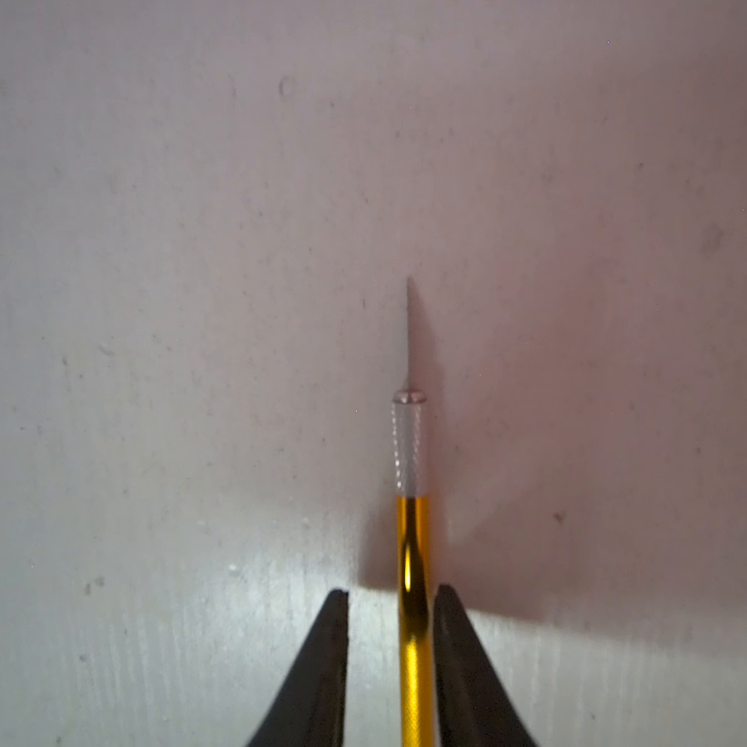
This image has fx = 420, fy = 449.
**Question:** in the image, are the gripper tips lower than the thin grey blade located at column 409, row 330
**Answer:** yes

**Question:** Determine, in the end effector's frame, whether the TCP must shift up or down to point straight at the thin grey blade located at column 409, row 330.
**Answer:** up

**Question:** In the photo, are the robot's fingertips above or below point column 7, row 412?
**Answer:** below

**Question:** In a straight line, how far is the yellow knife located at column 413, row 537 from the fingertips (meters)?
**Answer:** 0.015m

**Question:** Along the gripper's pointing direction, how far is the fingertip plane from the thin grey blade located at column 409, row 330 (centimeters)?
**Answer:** 2.7cm

